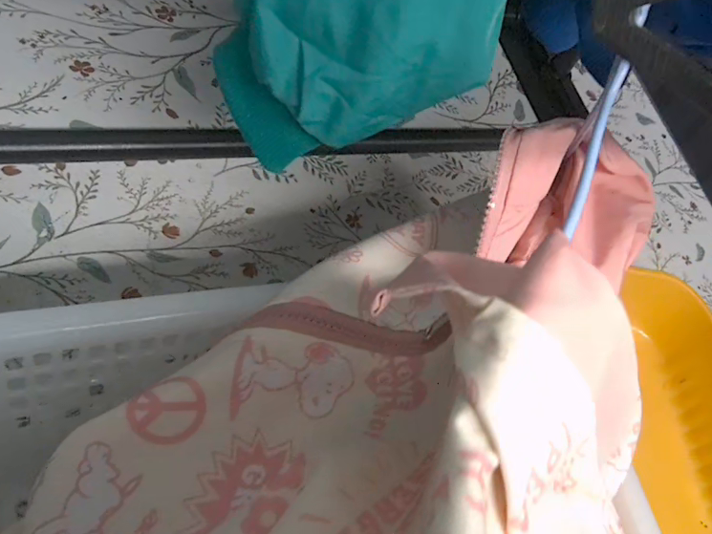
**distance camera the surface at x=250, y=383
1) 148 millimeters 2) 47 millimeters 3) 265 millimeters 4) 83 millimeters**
3

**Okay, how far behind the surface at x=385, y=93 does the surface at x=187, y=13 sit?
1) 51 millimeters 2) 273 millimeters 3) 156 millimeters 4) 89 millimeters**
2

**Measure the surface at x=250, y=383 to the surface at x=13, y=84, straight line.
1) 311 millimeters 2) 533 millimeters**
1

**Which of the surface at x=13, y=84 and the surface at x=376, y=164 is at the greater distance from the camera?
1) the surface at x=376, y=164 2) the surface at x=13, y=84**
1

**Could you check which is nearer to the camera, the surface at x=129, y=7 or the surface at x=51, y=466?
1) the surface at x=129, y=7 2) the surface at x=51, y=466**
2

